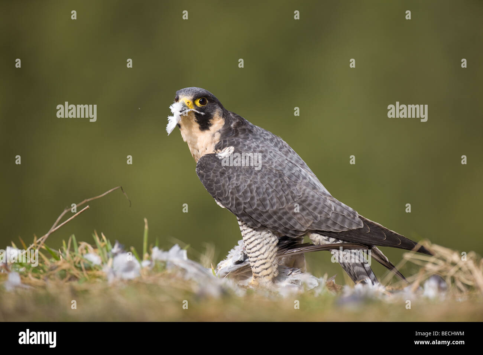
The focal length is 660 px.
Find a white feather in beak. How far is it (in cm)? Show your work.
Pixel: (177, 115)
Edges: (166, 131), (185, 107)
Size in pixels = sqrt((185 - 166)^2 + (131 - 107)^2) = 31 px
True size: about 4.7 cm
Distance from the camera = focal length * true size / size in pixels = 660 * 4.7 / 31 = 100.1 cm
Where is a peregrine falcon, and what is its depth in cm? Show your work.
Pixel: (274, 192)
Edges: (170, 107), (402, 276)
Size in pixels = sqrt((402 - 170)^2 + (276 - 107)^2) = 287 px
True size: about 41.6 cm
Distance from the camera = focal length * true size / size in pixels = 660 * 41.6 / 287 = 95.7 cm
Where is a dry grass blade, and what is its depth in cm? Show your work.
Pixel: (68, 209)
Edges: (27, 248), (120, 186)
Size in pixels = sqrt((120 - 27)^2 + (248 - 186)^2) = 112 px
True size: about 13.3 cm
Distance from the camera = focal length * true size / size in pixels = 660 * 13.3 / 112 = 78.4 cm
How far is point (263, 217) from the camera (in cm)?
93.2
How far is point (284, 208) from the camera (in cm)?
93.1
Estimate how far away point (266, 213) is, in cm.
93.2
